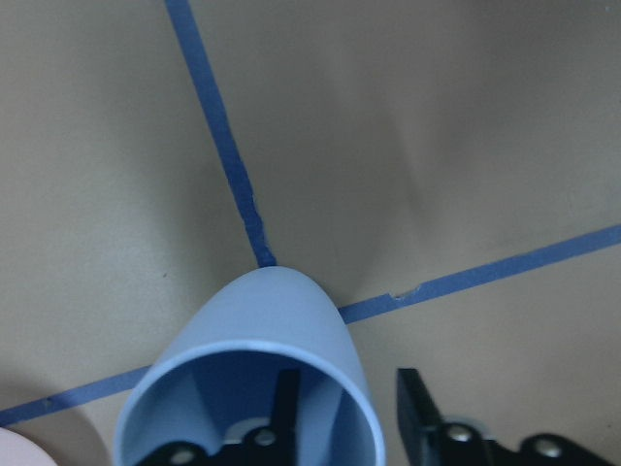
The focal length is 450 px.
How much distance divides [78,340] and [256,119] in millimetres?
147

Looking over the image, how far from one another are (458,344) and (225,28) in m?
0.191

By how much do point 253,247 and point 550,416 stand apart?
0.611 ft

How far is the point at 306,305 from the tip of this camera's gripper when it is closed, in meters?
0.035

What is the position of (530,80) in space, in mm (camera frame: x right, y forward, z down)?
(99, 204, -70)

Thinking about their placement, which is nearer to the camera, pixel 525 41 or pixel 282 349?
pixel 282 349

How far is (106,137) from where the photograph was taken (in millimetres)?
210

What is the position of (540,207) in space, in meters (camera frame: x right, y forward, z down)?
(0.111, 0.218, -0.013)

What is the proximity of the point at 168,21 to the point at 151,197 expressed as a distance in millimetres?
80

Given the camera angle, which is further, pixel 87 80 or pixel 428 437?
pixel 87 80

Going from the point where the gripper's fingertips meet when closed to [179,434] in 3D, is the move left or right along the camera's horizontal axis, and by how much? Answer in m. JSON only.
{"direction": "left", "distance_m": 0.058}

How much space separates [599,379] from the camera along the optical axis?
24.0 cm

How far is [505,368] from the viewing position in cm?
23.9

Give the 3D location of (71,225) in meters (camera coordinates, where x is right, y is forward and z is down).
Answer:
(-0.118, 0.220, -0.004)

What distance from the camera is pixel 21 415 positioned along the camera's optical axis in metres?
0.244

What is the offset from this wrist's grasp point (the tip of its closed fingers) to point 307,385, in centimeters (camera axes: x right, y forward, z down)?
(-1.5, 5.3, 1.4)

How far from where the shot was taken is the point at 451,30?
199 millimetres

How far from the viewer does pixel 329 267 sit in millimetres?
226

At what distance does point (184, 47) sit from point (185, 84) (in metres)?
0.016

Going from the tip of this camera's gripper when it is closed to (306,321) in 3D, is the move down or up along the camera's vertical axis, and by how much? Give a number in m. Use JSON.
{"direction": "up", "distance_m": 0.030}

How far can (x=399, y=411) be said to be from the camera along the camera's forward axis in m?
0.157

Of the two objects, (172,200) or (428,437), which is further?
(172,200)

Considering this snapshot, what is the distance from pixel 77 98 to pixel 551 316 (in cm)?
25.5

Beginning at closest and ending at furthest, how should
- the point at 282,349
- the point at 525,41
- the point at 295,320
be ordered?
1. the point at 282,349
2. the point at 295,320
3. the point at 525,41

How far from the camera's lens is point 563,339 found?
23.5 cm

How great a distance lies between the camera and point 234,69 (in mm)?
203

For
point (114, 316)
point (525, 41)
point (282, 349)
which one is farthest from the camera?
point (114, 316)
